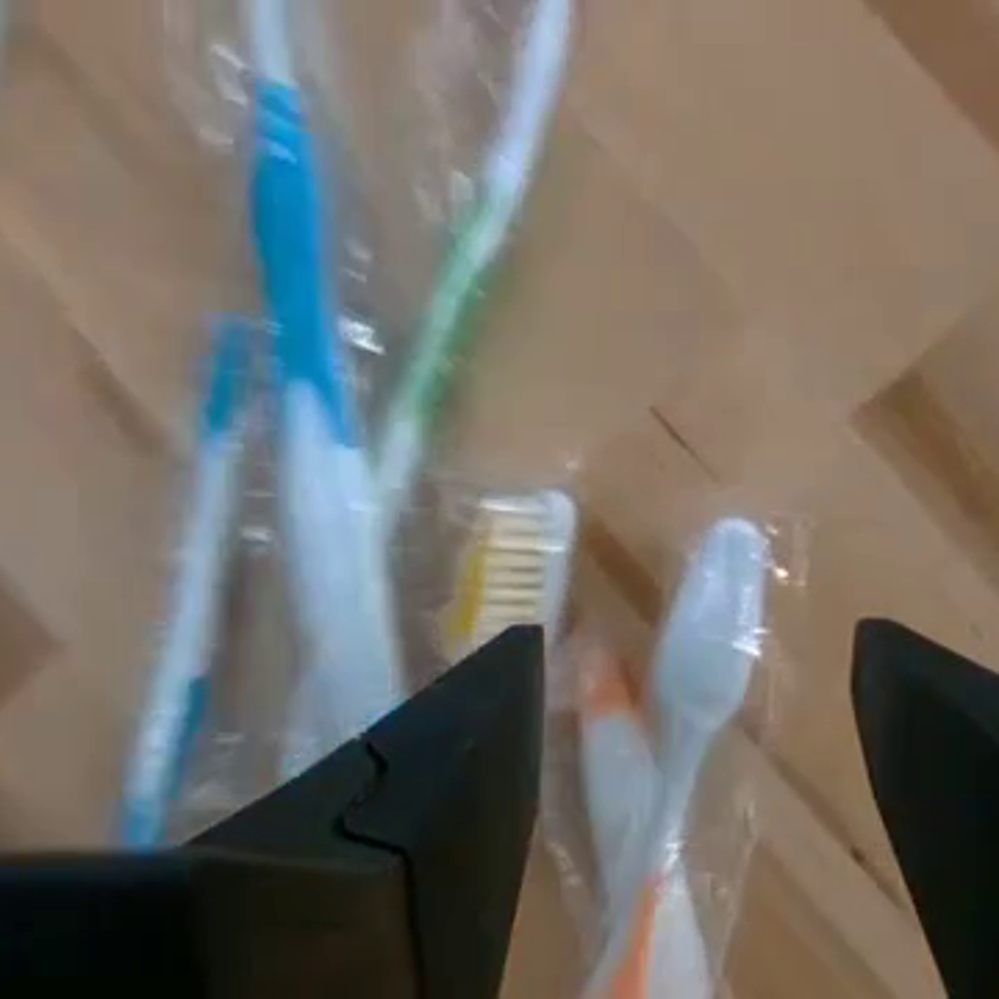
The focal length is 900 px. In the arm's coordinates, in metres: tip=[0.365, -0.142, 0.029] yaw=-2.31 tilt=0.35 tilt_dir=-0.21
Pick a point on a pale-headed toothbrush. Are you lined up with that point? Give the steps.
Pale-headed toothbrush: at (700, 636)
Going straight down, the gripper lands at: (733, 604)
Error right in the picture ≈ -0.005 m
Error up in the picture ≈ -0.005 m
Picture right, in the arm's axes = (cos(yaw), sin(yaw)) = (cos(-2.31), sin(-2.31)) = (-0.674, -0.739)
Picture up, in the arm's axes = (-sin(yaw), cos(yaw)) = (0.739, -0.674)
Move = error right × picture right + error up × picture up = -0.005 × (-0.674, -0.739) + (-0.005) × (0.739, -0.674) = (0.000, 0.007) m
Target = tip + move = (0.365, -0.142) + (0.000, 0.007) = (0.365, -0.135) m
Distance to move = √(0.000² + 0.007²) = 0.007 m
Lined up (within 0.02 m)? 0.007 < 0.02, so yes
